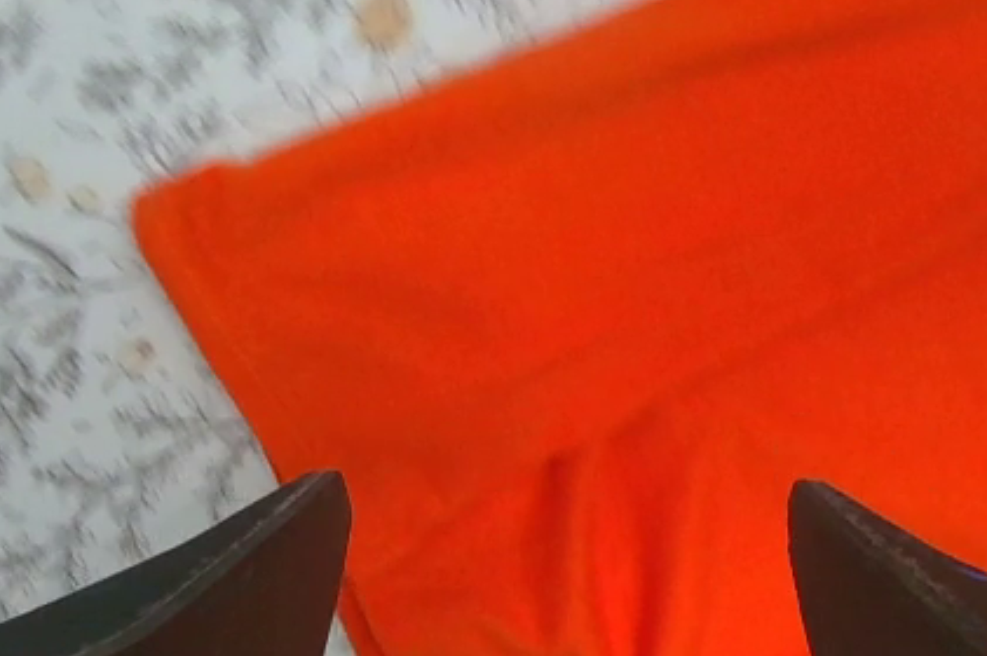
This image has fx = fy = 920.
Please estimate how far the cloth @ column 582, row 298 lies ahead of the gripper tips along its pointing axis. (Unit: cm) Return JSON.
Answer: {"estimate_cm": 14.3}
What's the left-right separation from the fingertips to the cloth? (Unit: cm) Return JSON. Count right as positive.
Answer: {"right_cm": 0.4}
